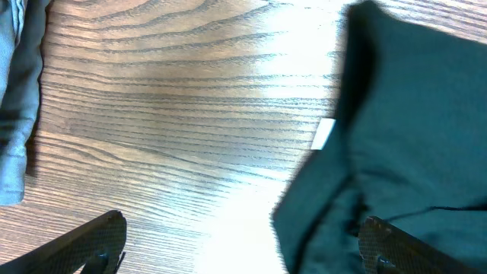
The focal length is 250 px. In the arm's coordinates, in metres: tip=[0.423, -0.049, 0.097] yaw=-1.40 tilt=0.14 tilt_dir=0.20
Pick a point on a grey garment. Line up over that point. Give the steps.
Grey garment: pixel (14, 93)
Going straight down, the gripper lands at: (244, 140)
Error right in the picture ≈ -0.161 m
Error up in the picture ≈ 0.036 m
Picture right, in the arm's axes = (cos(yaw), sin(yaw)) = (cos(-1.40), sin(-1.40)) = (0.170, -0.985)
Picture up, in the arm's axes = (-sin(yaw), cos(yaw)) = (0.985, 0.170)
Move = error right * picture right + error up * picture up = -0.161 * (0.170, -0.985) + 0.036 * (0.985, 0.170) = (0.008, 0.165) m
Goal = tip + move = (0.423, -0.049) + (0.008, 0.165) = (0.431, 0.116) m
Distance to move = sqrt(0.008^2 + 0.165^2) = 0.165 m
Lined up already (within 0.02 m)? 0.165 >= 0.02, so no
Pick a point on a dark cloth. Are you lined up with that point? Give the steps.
Dark cloth: pixel (396, 170)
Going straight down, the gripper lands at: (244, 140)
Error right in the picture ≈ 0.124 m
Error up in the picture ≈ -0.023 m
Picture right, in the arm's axes = (cos(yaw), sin(yaw)) = (cos(-1.40), sin(-1.40)) = (0.170, -0.985)
Picture up, in the arm's axes = (-sin(yaw), cos(yaw)) = (0.985, 0.170)
Move = error right * picture right + error up * picture up = 0.124 * (0.170, -0.985) + (-0.023) * (0.985, 0.170) = (-0.002, -0.126) m
Goal = tip + move = (0.423, -0.049) + (-0.002, -0.126) = (0.421, -0.175) m
Distance to move = sqrt((-0.002)^2 + (-0.126)^2) = 0.126 m
Lined up (within 0.02 m)? 0.126 >= 0.02, so no
